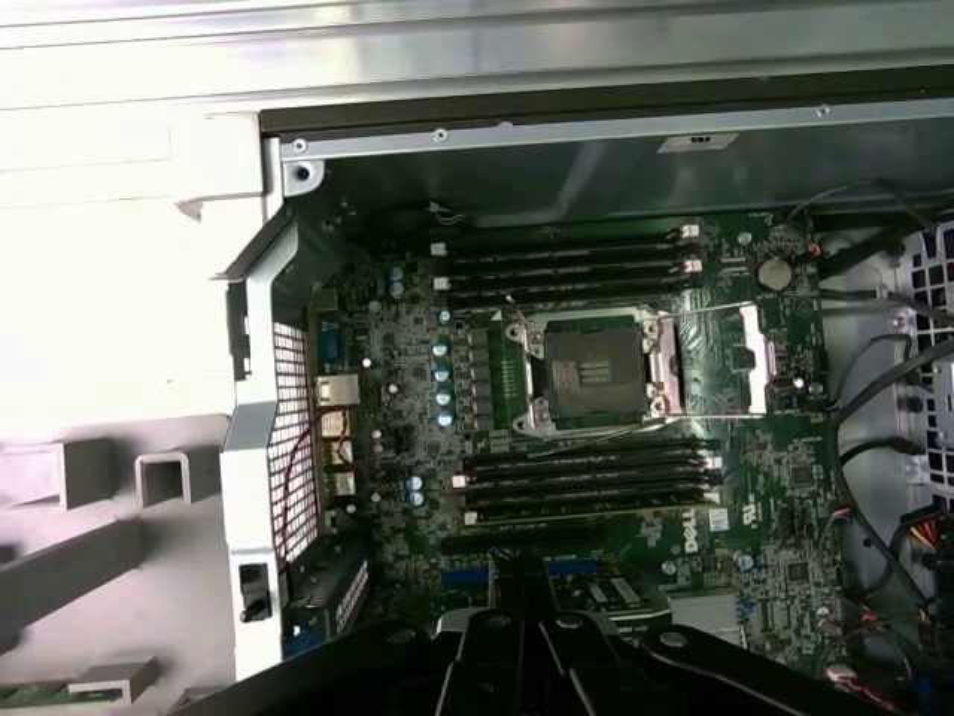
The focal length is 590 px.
If I'm looking through this camera, how far away is the chip @ x=594, y=366? Roughly is fine.
Answer: 35 centimeters.
How broad is the chip @ x=594, y=366? Roughly is fine.
Answer: 6 centimeters.
